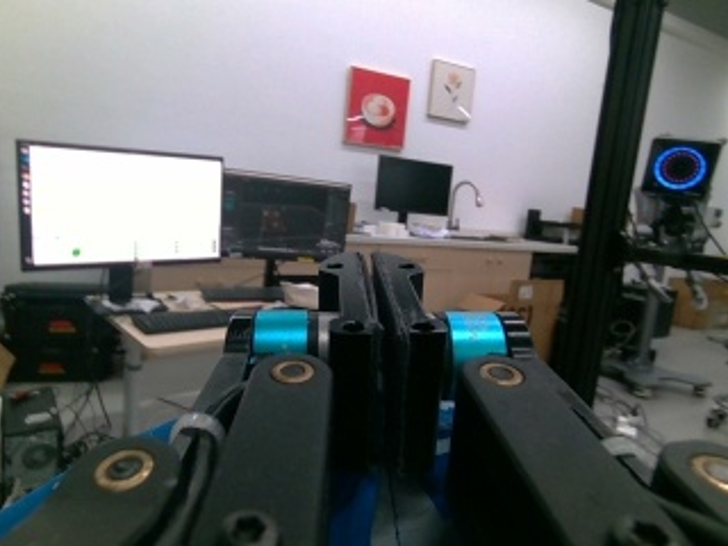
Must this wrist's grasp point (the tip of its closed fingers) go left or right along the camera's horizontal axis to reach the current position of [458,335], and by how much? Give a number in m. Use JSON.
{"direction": "right", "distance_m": 0.017}

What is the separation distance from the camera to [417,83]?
3.480 m

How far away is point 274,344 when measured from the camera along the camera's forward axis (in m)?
0.086

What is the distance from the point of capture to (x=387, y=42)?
331.0cm

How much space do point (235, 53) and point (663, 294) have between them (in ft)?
10.254

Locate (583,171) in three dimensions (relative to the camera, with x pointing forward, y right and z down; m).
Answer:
(4.410, 1.869, -0.869)

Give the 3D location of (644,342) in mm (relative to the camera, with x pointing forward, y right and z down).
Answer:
(3472, 1868, 465)

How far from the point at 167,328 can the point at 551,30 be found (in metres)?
3.896

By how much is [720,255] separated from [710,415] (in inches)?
89.18

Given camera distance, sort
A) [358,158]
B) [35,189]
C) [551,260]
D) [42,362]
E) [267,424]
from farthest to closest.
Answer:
[551,260] > [358,158] > [42,362] > [35,189] > [267,424]

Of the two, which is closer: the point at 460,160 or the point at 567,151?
the point at 460,160

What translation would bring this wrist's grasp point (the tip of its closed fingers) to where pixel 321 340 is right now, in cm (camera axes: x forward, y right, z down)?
(-2.8, -0.6, 0.4)

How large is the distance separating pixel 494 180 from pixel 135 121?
2.644 metres

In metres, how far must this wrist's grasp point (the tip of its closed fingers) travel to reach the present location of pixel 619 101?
1.457

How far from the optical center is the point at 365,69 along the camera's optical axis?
3.270m

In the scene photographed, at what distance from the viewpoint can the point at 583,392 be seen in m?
1.441

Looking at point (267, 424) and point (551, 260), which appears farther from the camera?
point (551, 260)

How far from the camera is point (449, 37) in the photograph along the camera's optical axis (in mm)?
3537

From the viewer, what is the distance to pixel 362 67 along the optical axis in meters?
3.248

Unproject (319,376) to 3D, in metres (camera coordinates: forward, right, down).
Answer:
(0.071, -0.007, 0.015)

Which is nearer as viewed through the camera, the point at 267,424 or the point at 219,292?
the point at 267,424

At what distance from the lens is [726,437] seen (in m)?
2.753

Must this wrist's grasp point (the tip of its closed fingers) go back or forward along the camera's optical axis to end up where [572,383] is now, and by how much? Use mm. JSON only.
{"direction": "forward", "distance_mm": 1331}

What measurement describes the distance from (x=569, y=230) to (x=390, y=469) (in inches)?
174.28

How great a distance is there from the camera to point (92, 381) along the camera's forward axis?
7.898ft

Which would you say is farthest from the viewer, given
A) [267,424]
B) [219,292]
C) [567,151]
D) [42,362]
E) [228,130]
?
[567,151]

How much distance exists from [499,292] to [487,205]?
0.795 m
